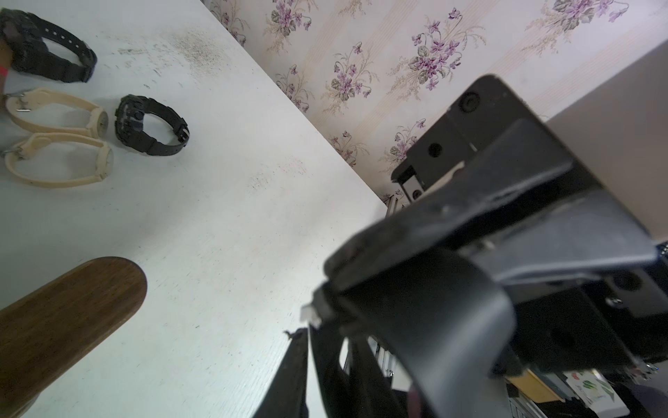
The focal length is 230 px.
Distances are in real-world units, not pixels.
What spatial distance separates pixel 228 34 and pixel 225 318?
0.60 m

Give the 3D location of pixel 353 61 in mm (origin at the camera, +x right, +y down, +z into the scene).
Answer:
(58, -338, 585)

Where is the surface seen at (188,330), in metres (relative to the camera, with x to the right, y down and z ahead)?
(-0.154, 0.126, 0.254)

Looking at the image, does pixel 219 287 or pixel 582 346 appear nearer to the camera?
pixel 582 346

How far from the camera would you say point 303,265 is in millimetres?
391

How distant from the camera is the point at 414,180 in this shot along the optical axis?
0.415 feet

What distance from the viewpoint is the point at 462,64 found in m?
0.52

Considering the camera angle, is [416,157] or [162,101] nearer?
[416,157]

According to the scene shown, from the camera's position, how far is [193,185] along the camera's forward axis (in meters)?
0.33

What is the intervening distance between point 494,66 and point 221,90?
1.887ft

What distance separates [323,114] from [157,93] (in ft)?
1.34

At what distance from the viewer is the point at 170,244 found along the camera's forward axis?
282 millimetres

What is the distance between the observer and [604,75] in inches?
17.91

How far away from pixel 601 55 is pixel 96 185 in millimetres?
837

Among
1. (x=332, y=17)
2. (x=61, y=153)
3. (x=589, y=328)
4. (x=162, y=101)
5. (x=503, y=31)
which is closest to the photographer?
(x=589, y=328)

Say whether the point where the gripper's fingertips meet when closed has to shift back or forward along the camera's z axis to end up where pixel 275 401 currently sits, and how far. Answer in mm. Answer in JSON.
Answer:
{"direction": "back", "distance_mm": 34}

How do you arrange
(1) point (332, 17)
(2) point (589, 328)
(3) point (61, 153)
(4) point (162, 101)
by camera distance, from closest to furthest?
(2) point (589, 328), (3) point (61, 153), (4) point (162, 101), (1) point (332, 17)

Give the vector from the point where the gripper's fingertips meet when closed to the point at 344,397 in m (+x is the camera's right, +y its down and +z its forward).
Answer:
(0.005, 0.006, -0.022)

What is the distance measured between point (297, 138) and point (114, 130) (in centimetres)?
32.2

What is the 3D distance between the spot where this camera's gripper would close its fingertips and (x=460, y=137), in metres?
0.10

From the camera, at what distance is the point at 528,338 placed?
3.54 inches

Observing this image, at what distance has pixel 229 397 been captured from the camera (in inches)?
9.86

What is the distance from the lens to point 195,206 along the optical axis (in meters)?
0.32

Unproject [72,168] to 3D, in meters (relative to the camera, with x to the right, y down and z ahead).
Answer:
(-0.283, -0.039, 0.257)

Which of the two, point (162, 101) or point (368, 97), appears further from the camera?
point (368, 97)

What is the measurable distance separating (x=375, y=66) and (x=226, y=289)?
1.835 ft

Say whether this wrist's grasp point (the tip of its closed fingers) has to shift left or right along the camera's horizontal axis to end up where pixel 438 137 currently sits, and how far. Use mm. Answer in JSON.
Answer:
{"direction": "right", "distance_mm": 49}
